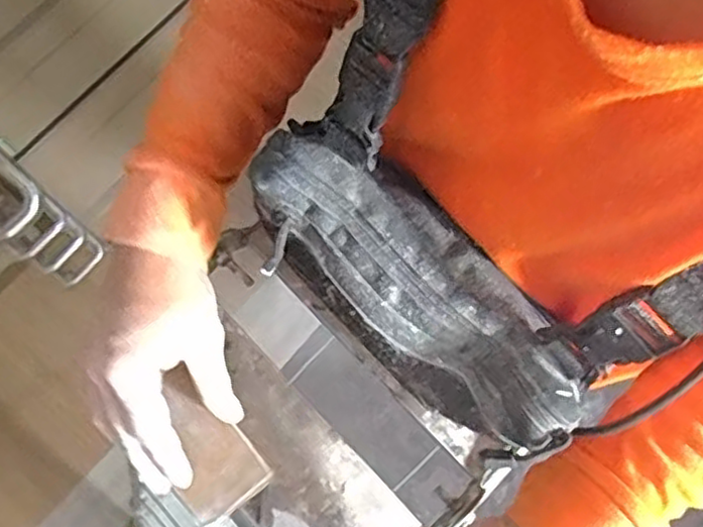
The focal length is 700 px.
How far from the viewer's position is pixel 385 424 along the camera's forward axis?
105.63 inches

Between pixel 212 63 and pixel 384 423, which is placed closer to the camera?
pixel 212 63

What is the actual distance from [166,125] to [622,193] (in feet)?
0.986

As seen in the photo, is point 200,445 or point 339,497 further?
point 339,497

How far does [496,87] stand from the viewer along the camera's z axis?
30.4cm

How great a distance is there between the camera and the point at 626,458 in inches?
16.62

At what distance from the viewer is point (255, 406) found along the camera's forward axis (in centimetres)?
55.7

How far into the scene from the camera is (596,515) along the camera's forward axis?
0.413m

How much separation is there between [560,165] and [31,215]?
215.4 cm

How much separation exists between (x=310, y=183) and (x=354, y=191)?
0.082 ft

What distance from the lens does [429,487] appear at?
268.0cm

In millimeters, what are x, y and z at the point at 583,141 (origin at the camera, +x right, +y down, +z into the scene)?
(96, -50, 289)

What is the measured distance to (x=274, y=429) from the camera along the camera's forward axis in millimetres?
554

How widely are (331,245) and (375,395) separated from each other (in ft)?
7.689

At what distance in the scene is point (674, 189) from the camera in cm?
27.2

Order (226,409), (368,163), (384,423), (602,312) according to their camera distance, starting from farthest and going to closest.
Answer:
(384,423) → (226,409) → (368,163) → (602,312)

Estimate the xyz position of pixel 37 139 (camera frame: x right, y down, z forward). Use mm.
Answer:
(-1195, -471, 2700)

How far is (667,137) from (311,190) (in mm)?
190

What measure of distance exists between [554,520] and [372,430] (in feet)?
7.489

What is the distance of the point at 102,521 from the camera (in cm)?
263.7

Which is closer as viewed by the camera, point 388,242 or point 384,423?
point 388,242

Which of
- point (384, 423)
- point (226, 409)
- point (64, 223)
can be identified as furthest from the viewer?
point (384, 423)

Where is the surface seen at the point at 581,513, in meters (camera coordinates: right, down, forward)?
(0.137, 0.149, 0.420)
